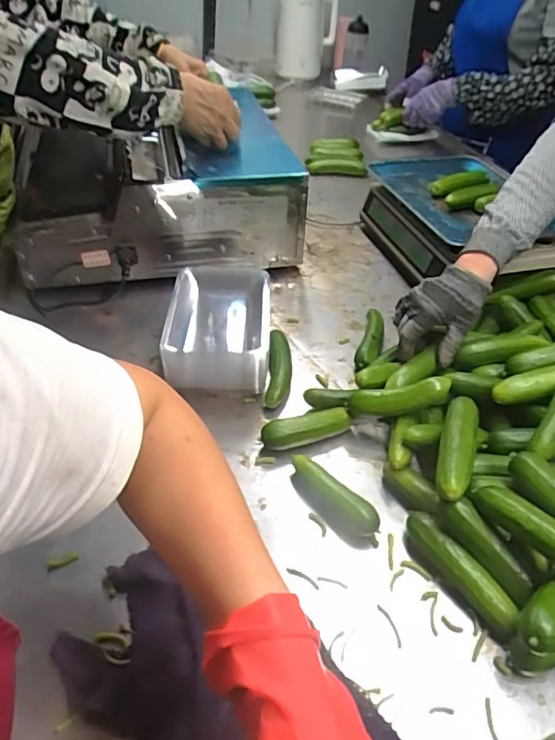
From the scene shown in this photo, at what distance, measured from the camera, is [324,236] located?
1.010 metres

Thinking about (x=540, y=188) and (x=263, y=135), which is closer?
(x=540, y=188)

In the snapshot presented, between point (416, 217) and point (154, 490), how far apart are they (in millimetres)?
686

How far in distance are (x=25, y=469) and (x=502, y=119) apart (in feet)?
4.711

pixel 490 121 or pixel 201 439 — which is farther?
pixel 490 121

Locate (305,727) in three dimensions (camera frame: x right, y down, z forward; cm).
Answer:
(1.3, 16.8, 25.0)

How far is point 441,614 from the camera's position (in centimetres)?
47.1

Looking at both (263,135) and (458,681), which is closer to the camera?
(458,681)

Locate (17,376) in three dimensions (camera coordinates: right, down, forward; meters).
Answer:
(-0.123, 0.003, 0.251)

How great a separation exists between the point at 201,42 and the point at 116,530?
2194 millimetres

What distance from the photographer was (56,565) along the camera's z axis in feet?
1.611

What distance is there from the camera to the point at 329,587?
486 millimetres

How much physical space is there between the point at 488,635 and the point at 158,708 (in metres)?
0.278

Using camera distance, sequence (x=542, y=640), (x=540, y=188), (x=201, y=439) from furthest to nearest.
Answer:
(x=540, y=188), (x=542, y=640), (x=201, y=439)

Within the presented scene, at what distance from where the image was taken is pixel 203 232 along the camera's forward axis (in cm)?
84.1

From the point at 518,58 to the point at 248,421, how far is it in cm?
124.8

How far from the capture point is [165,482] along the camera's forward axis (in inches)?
13.11

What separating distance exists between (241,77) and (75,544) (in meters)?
1.858

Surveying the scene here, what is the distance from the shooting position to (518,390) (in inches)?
22.66

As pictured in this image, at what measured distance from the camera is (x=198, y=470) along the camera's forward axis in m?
0.339

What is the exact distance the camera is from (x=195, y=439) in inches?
13.85

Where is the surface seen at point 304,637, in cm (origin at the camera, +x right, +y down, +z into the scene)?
(1.4, 13.9, 27.8)

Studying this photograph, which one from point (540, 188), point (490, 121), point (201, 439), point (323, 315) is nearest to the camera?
point (201, 439)
